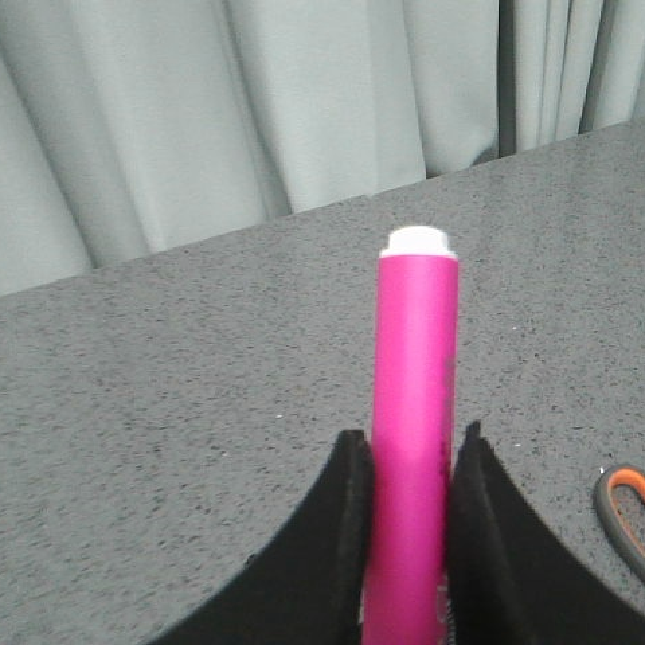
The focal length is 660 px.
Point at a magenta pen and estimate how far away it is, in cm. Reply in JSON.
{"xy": [417, 292], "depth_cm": 10.6}
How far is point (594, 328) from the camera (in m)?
0.441
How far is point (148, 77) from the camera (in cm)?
42.3
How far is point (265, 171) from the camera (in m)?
0.531
